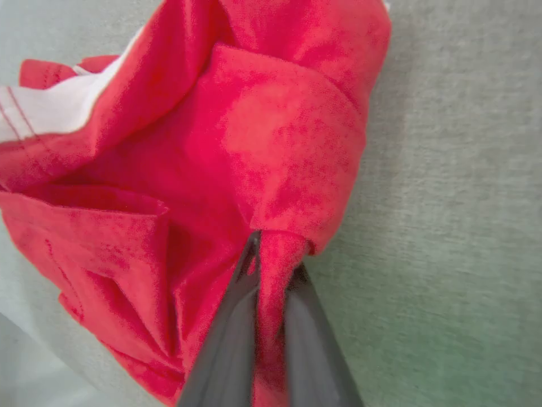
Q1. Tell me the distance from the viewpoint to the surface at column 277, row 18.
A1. It's about 4.0 inches away.

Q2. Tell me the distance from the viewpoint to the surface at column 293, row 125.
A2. It's about 3.5 inches away.

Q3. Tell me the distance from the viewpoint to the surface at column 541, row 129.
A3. It's about 3.2 inches away.

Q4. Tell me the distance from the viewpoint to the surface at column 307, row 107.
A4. It's about 3.5 inches away.

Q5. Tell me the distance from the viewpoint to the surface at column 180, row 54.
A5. It's about 4.5 inches away.

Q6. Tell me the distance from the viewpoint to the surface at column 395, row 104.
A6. It's about 4.0 inches away.

